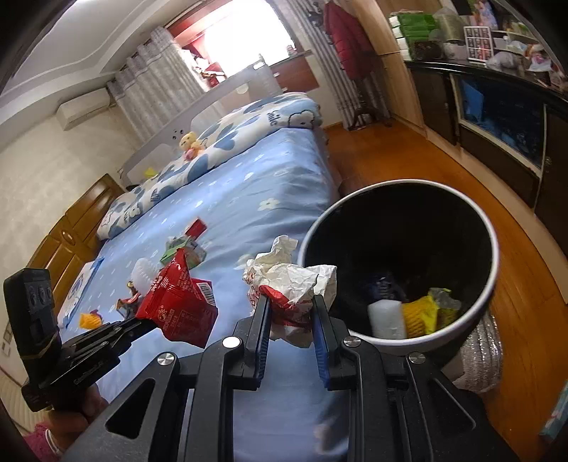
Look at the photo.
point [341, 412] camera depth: 6.9 in.
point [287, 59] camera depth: 62.3 in.
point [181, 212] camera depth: 29.5 in.
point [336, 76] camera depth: 61.6 in.
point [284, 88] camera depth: 71.6 in.
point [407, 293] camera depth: 10.7 in.
